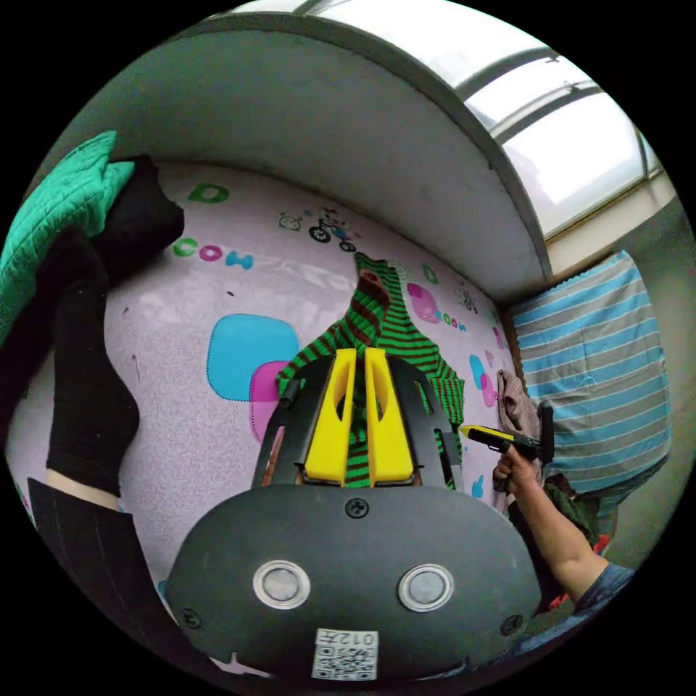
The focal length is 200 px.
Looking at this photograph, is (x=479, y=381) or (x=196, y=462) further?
(x=479, y=381)

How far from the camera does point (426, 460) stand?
0.064m

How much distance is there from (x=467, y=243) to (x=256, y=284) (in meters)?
0.685

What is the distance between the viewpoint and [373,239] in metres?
0.458

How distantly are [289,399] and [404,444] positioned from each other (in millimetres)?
52

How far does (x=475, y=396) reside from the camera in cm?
48.6

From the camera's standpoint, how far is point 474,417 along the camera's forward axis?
45.4 cm

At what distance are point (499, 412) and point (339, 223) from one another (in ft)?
2.372

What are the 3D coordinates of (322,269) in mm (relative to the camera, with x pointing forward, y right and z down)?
(332, -47, -145)

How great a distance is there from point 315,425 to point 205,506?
19.8cm

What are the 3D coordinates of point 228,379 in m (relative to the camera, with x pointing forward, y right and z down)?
(0.204, -0.135, 0.028)

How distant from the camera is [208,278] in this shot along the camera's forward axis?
8.71 inches

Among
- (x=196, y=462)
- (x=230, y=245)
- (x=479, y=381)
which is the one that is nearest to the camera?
(x=196, y=462)

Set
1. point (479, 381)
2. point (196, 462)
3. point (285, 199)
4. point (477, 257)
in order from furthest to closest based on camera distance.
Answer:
point (477, 257) → point (479, 381) → point (285, 199) → point (196, 462)

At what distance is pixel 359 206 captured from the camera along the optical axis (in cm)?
45.6

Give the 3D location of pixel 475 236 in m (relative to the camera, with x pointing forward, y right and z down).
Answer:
(0.543, 0.425, -0.395)

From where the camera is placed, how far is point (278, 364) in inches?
9.52

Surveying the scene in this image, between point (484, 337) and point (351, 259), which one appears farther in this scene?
point (484, 337)

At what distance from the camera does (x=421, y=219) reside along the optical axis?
499 mm

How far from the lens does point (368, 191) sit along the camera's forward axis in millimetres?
415

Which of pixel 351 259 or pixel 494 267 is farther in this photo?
pixel 494 267

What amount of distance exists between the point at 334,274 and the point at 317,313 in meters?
0.094

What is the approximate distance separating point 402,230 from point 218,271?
525mm
